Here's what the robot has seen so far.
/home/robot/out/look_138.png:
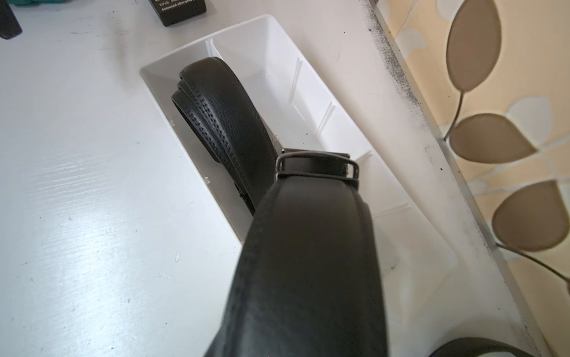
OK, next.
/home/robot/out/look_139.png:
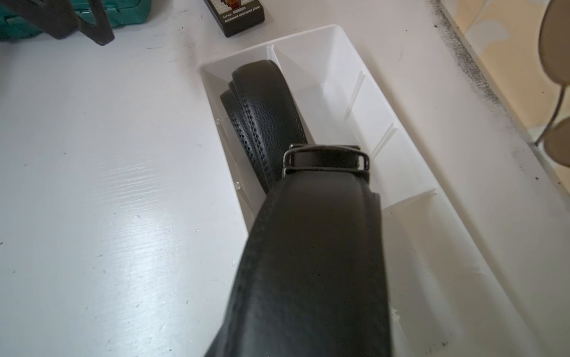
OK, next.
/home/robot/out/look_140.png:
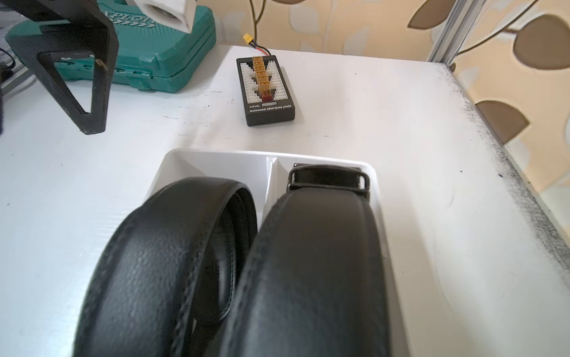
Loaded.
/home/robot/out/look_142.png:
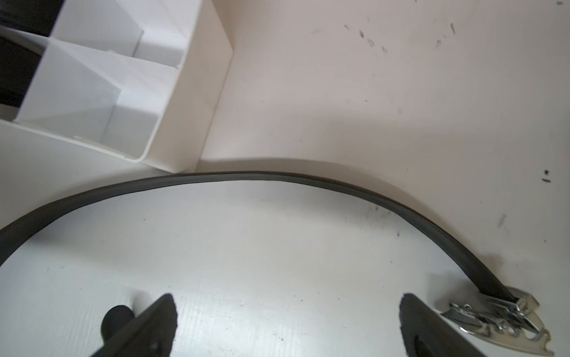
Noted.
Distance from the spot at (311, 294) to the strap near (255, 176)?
125 mm
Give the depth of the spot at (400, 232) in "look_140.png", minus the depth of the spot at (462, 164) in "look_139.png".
-49 mm
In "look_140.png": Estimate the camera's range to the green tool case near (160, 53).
319 mm
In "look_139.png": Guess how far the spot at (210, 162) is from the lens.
276 mm
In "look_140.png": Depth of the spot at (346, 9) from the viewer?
439 mm
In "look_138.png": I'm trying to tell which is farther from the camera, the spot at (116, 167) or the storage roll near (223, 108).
The spot at (116, 167)
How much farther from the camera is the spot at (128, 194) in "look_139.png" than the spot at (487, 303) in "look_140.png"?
60 mm
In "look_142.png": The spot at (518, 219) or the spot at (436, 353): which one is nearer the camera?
The spot at (436, 353)
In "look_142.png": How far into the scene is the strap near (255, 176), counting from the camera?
243 mm
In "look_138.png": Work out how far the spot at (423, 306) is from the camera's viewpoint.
278 mm
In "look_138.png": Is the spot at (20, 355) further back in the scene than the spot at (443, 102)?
Nope
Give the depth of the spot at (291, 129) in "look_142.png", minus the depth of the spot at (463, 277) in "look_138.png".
-42 mm
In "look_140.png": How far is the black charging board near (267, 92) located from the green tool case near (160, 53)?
160 mm
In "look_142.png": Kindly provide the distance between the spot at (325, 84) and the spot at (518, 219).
233 mm
